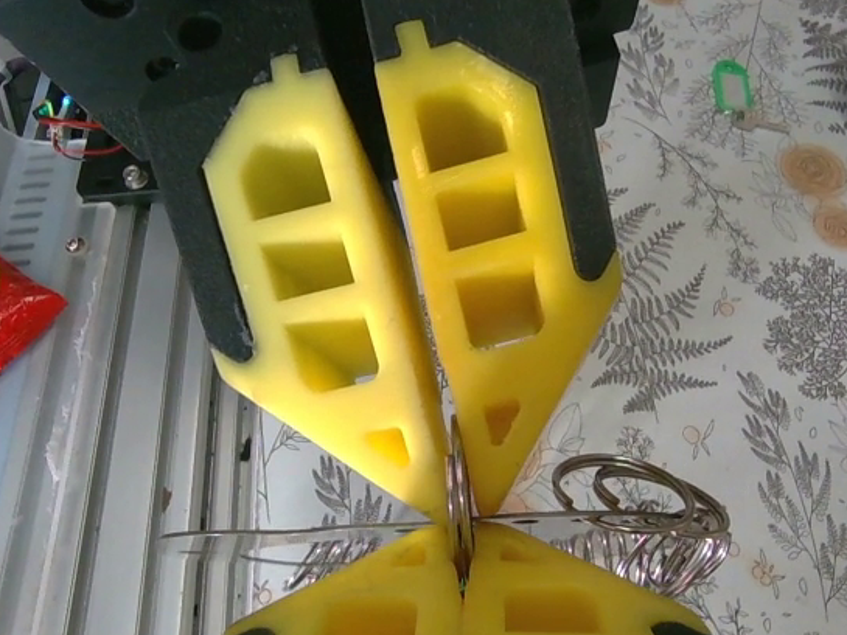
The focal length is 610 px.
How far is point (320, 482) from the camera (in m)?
0.276
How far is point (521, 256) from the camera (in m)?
0.080
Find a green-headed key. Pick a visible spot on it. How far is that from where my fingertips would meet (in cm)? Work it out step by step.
Where the fingertips would meet: at (461, 556), depth ≈ 9.3 cm
Green-headed key: at (729, 84), depth ≈ 38.8 cm
Ahead = object depth - fingertip depth = 38.8 - 9.3 = 29.5 cm
Right of the fingertips ≈ 17.7 cm
Down from the fingertips ≈ -19.1 cm
Distance = √(ahead² + right² + down²) = √(29.5² + 17.7² + (-19.1)²) = 39.3 cm
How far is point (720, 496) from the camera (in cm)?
27.2
